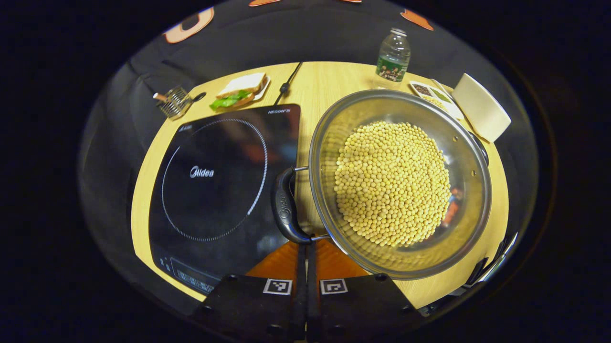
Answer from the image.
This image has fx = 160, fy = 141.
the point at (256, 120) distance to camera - 20.1 centimetres.
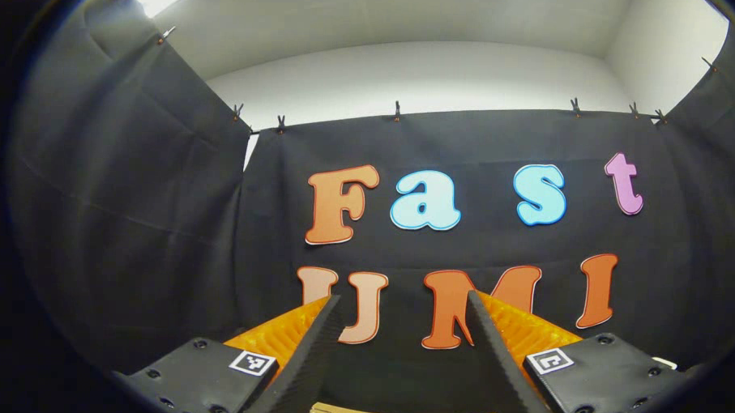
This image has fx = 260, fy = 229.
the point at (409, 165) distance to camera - 72.5 centimetres.
